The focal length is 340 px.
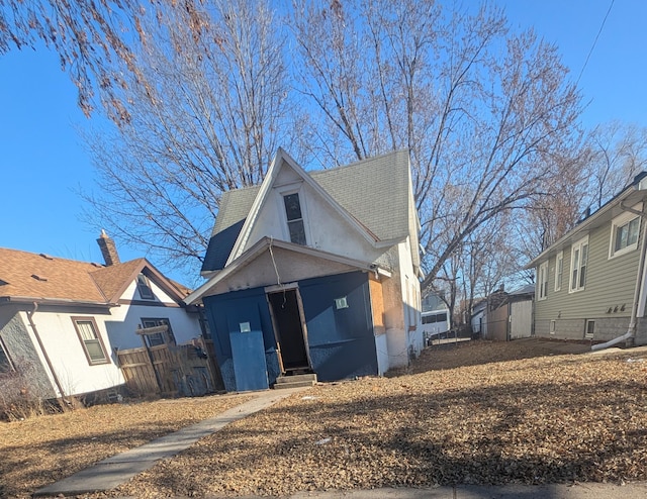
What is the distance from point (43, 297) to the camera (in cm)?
996

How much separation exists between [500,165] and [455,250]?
4.43 m

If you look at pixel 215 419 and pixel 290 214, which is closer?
pixel 215 419

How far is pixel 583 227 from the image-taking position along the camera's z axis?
959 centimetres

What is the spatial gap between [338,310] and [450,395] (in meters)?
4.04

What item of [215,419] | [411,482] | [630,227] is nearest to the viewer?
[411,482]

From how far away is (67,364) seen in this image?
10.3 metres

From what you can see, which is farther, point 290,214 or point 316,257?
point 290,214

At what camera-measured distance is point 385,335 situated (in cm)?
934

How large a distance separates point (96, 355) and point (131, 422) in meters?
6.14

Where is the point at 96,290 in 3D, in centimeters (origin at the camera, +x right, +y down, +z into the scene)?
(-846, 153, 1257)

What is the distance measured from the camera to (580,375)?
4633 mm

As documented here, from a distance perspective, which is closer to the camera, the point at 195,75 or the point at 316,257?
the point at 316,257

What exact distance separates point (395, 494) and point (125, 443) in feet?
14.3

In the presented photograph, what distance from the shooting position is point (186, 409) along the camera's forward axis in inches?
282

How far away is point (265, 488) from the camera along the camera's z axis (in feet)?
9.31

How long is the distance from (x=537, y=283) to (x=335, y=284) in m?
12.7

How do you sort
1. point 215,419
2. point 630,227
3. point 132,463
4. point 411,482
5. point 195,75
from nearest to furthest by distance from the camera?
point 411,482
point 132,463
point 215,419
point 630,227
point 195,75

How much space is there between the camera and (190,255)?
57.4 feet

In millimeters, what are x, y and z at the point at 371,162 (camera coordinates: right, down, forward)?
(1711, -3116, 12008)

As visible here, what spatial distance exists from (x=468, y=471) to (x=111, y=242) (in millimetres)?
17856

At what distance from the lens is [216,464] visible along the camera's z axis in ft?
11.4

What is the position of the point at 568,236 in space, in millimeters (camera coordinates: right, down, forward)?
(7791, -402, 10711)
